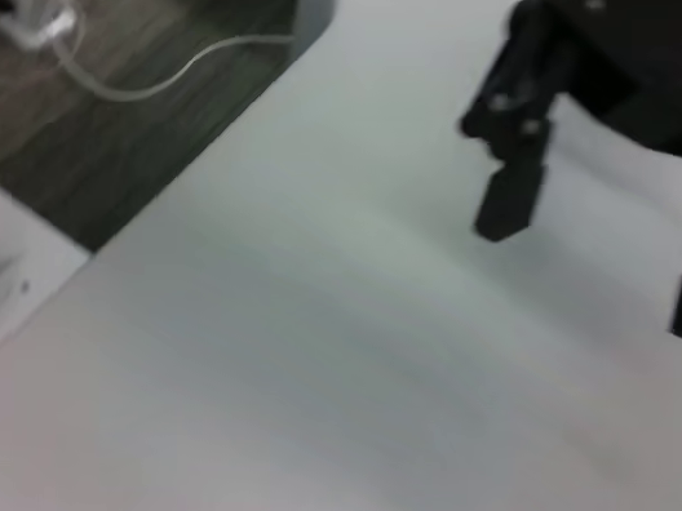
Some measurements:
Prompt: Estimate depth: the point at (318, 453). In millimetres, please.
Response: 274

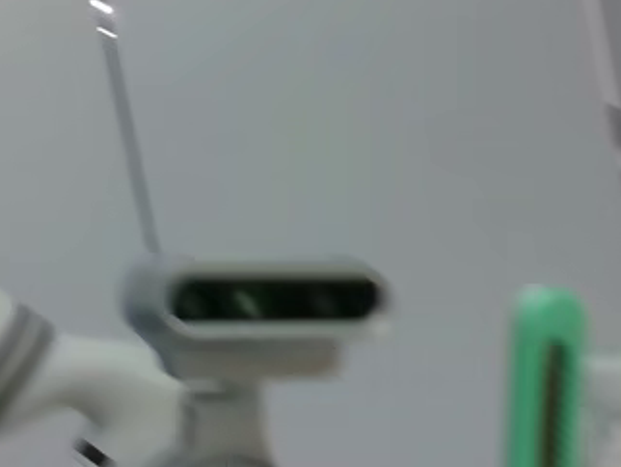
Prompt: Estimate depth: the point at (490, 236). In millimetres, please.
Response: 965

